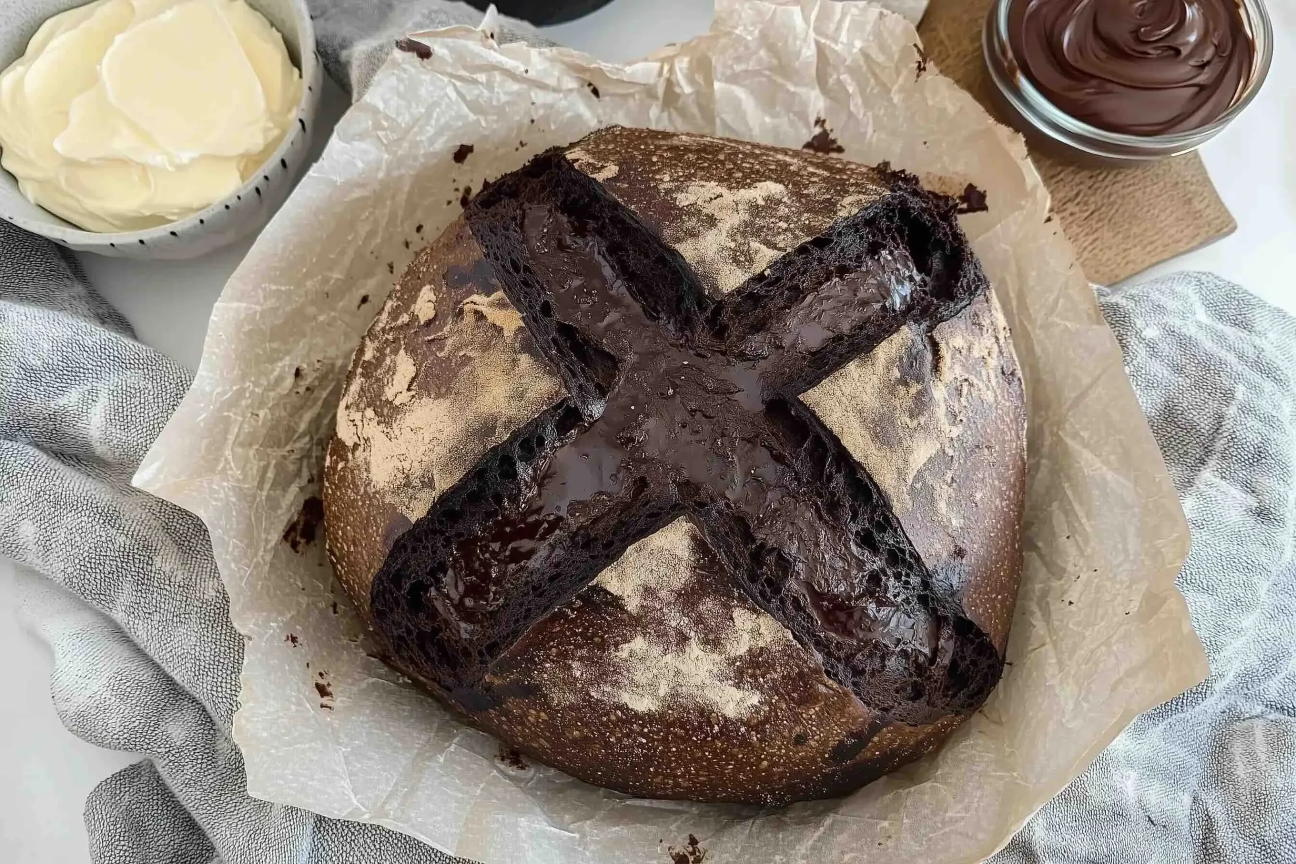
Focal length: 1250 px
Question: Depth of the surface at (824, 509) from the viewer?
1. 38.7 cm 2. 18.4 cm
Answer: 1. 38.7 cm

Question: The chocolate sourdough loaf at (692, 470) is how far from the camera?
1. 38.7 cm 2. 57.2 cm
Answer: 1. 38.7 cm

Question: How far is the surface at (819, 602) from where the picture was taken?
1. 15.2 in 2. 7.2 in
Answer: 1. 15.2 in

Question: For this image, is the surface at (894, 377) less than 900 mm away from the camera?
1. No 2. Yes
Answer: 2. Yes

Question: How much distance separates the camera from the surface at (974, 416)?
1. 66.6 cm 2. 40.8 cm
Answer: 2. 40.8 cm

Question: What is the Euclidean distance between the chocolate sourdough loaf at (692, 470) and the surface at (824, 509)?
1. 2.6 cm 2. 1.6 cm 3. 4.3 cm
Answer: 3. 4.3 cm

